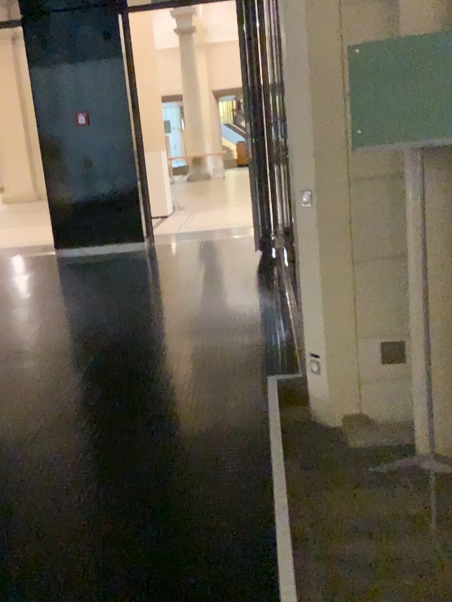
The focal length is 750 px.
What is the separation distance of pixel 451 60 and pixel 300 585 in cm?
195

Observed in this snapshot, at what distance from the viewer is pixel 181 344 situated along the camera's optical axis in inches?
189

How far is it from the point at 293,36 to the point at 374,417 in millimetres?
1934

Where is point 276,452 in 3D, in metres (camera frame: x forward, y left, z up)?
(3.07, -0.21, -0.62)

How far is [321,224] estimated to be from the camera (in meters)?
3.73

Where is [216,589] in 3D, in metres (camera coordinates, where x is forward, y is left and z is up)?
(2.47, 0.03, -0.96)

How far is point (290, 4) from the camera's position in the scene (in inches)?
138

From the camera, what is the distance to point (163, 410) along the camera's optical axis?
391 cm

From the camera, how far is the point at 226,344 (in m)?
4.76

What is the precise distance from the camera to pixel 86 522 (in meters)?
2.93

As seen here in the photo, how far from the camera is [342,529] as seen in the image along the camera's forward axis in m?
2.89

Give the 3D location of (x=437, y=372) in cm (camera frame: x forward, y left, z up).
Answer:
(355, -99, -34)

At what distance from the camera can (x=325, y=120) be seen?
3582 mm

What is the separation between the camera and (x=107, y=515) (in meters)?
2.97

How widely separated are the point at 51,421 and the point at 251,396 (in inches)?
42.1

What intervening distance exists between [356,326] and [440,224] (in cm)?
81
